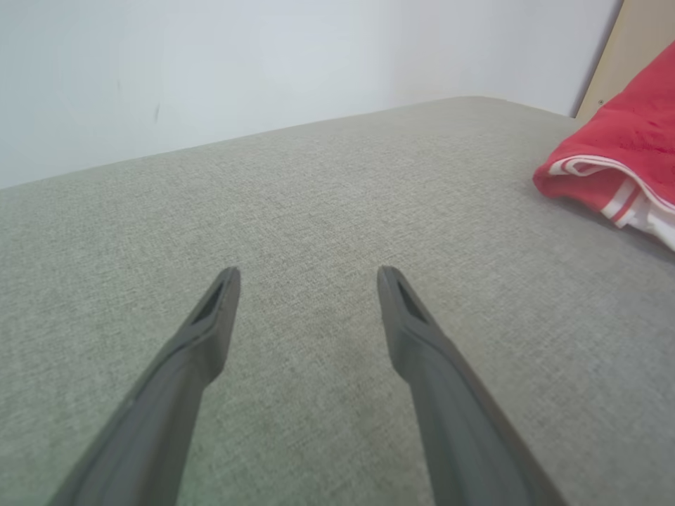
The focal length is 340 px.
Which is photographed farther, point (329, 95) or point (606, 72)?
point (606, 72)

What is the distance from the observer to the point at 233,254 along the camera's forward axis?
6.20 inches

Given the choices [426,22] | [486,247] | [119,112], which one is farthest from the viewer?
[426,22]

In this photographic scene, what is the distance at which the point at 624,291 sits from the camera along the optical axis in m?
0.17

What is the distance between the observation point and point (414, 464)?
9.6 cm

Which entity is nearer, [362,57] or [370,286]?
[370,286]

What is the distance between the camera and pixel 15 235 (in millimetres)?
160

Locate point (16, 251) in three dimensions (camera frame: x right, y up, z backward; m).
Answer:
(-0.156, 0.001, -0.148)

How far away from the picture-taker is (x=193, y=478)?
8.4 centimetres

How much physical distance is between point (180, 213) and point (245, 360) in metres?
0.11

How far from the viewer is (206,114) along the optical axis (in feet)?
1.46

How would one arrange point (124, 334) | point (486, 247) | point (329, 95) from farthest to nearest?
point (329, 95) → point (486, 247) → point (124, 334)

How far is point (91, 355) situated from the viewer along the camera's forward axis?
0.354 ft

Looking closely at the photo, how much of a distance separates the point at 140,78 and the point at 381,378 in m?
0.43

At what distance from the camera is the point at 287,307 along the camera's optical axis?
0.14m

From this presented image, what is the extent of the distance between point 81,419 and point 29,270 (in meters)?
0.09

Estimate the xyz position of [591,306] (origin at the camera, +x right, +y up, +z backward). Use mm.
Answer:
(111, -23, -155)

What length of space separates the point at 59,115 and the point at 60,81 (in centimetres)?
3.5

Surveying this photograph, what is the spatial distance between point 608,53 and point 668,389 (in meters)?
1.21

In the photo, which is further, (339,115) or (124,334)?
(339,115)

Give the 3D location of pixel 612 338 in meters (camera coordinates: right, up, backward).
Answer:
(0.110, -0.034, -0.142)

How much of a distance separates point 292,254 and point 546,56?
3.390ft

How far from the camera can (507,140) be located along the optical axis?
0.32 m
